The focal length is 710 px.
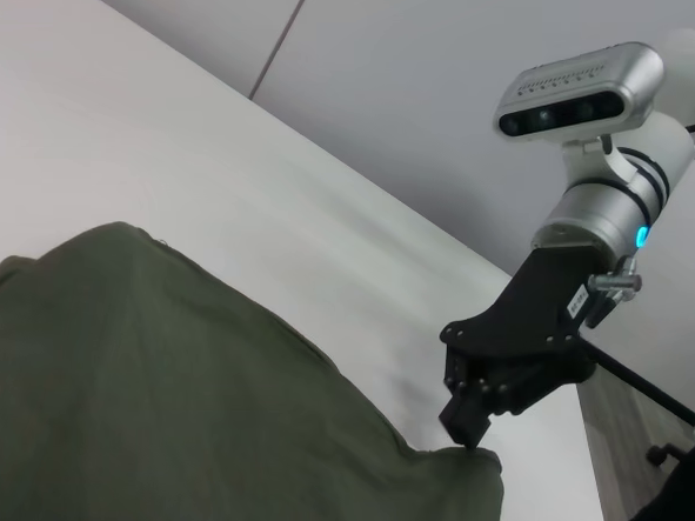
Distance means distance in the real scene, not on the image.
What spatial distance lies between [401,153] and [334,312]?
334 millimetres

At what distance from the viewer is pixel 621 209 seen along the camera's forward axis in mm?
423

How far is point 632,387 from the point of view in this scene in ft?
9.877

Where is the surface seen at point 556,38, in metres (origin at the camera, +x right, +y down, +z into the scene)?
(0.198, -0.210, 0.687)

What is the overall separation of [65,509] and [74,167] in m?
0.279

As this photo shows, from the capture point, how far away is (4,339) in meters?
0.241

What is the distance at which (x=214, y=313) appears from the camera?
1.088 ft

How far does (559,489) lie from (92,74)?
45.6 centimetres

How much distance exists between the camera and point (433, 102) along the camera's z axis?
0.738 m

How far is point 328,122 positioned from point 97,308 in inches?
20.69

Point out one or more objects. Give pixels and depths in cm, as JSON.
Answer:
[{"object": "grey wall", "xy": [448, 79], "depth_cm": 72.7}, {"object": "shirt", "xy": [213, 408], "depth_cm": 28.1}]

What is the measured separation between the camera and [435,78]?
0.729m

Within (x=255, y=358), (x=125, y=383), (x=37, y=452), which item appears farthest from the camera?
(x=255, y=358)

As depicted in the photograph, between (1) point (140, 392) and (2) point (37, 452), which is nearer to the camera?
(2) point (37, 452)

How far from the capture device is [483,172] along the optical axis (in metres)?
0.752

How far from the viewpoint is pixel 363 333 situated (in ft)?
1.539

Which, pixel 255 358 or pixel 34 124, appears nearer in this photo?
pixel 255 358

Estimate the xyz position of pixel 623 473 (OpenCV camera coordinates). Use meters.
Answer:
(0.895, 0.691, 2.332)
